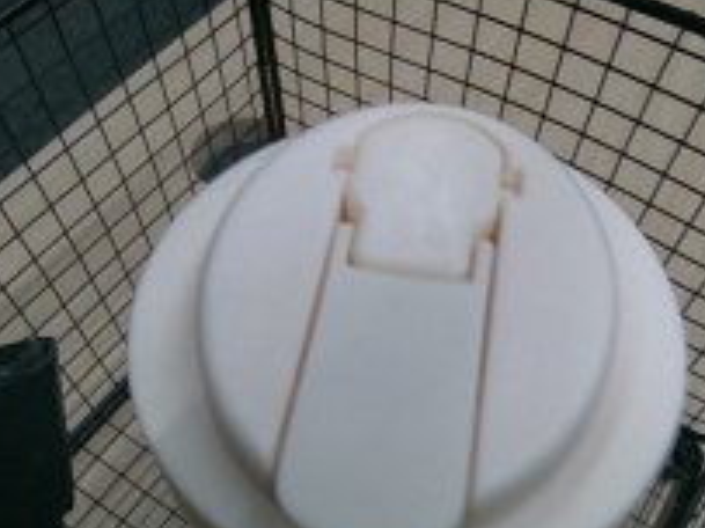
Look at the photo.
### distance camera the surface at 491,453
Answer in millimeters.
approximately 87 millimetres

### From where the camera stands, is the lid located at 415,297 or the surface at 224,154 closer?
the lid located at 415,297

